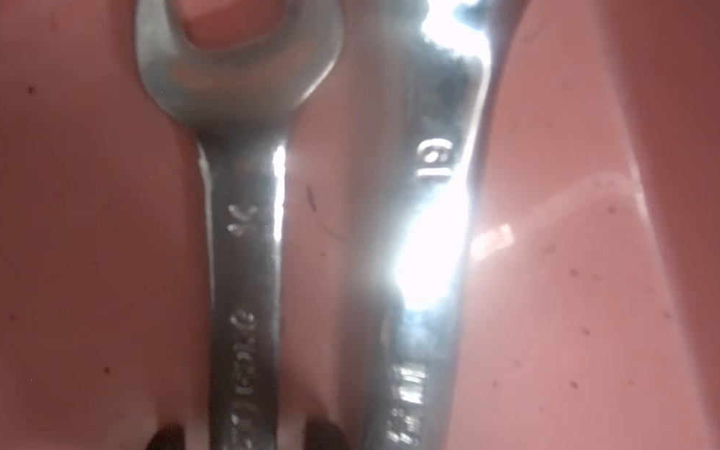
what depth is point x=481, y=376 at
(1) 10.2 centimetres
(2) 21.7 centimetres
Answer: 1
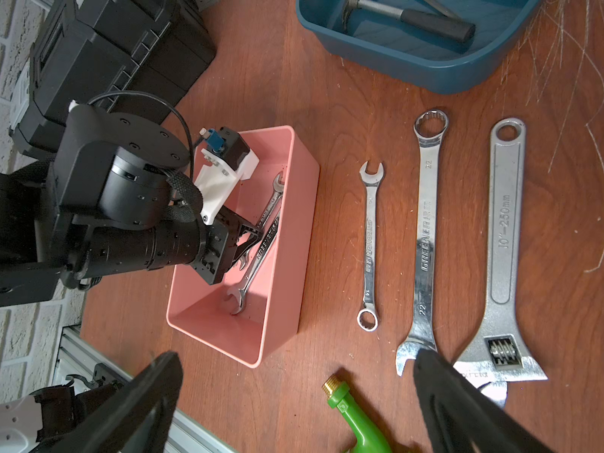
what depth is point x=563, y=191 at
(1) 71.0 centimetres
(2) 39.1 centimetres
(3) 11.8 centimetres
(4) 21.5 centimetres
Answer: 4
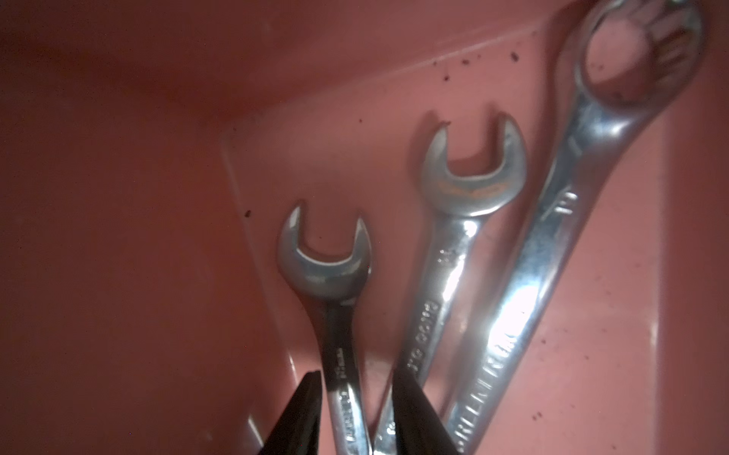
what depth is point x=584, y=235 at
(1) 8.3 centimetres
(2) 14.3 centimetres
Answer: 1
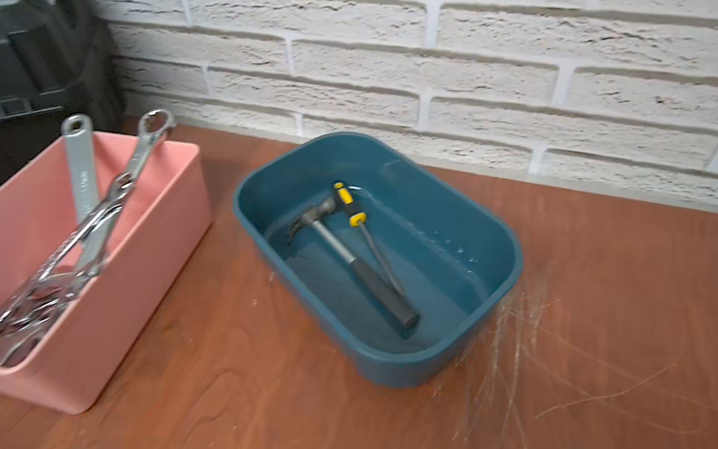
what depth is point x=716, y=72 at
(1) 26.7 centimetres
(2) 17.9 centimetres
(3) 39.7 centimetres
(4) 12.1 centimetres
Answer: 3
